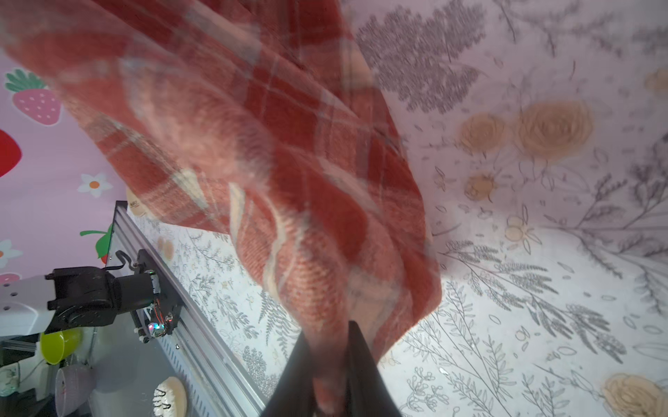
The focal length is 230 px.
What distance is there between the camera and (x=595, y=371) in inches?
5.75

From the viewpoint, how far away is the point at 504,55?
6.99 inches

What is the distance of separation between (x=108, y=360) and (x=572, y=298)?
0.96 metres

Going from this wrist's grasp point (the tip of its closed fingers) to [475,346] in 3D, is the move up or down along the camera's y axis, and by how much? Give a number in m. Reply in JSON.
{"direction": "down", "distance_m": 0.053}

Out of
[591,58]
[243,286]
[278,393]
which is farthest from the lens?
[243,286]

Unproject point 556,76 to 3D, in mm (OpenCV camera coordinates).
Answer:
(156, -81, 161)

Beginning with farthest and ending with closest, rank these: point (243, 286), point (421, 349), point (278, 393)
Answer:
1. point (243, 286)
2. point (421, 349)
3. point (278, 393)

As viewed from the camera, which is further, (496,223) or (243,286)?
(243,286)

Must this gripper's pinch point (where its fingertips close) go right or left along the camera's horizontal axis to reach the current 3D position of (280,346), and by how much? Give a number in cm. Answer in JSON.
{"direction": "left", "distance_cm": 6.1}

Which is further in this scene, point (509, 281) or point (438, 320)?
point (438, 320)

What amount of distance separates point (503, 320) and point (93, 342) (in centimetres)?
101.8

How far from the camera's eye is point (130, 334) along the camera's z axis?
0.55 meters

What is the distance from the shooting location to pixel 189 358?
40.5cm

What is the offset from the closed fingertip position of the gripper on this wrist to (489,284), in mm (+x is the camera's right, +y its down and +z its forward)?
(122, 7, 83)

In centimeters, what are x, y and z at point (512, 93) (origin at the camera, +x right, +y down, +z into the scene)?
(13.6, -7.6, 17.4)

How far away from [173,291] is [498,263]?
50.6cm

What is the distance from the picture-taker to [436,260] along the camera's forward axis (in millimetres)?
197

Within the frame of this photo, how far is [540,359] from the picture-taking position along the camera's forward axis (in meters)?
0.16

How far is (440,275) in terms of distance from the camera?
196 mm

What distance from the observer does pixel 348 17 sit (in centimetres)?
25.4

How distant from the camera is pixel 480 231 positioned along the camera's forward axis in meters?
0.18

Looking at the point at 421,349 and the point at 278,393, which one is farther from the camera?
the point at 421,349

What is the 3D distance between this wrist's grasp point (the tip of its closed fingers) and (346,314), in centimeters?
1.7

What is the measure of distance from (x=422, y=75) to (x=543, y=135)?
10.3 centimetres

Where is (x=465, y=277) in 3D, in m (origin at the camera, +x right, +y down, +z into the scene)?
(0.108, 0.056, 0.186)

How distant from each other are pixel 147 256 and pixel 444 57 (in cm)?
62.1

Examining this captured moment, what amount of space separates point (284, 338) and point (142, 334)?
0.39 meters
